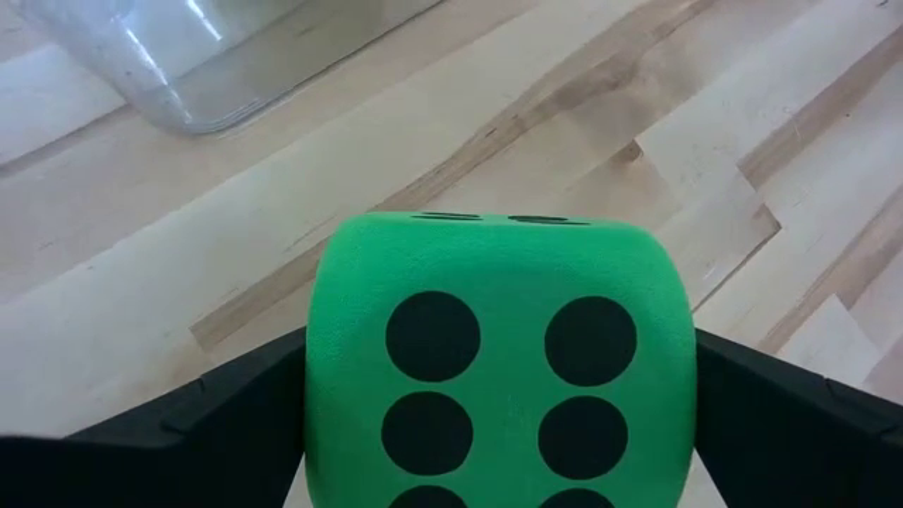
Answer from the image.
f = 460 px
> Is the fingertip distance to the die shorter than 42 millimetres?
yes
